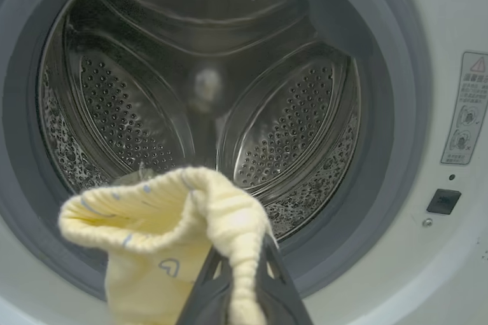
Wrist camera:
### How far is it from the washing machine at x=404, y=100 over to the label at x=478, y=67? [inches] Leave out the unit.
2.2

### What is the maximum extent of the label at x=478, y=67? [inches] Leave out the unit.
3.3

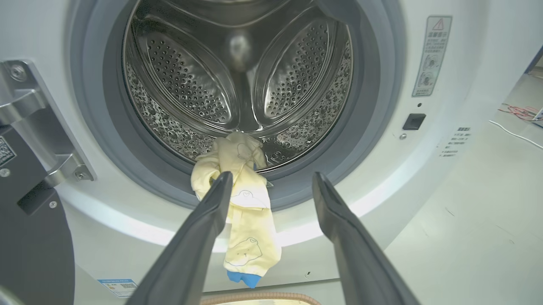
### How far is it from the washing machine at x=365, y=83 over to the label at x=438, y=22? [inches] Leave out the unit.
3.3

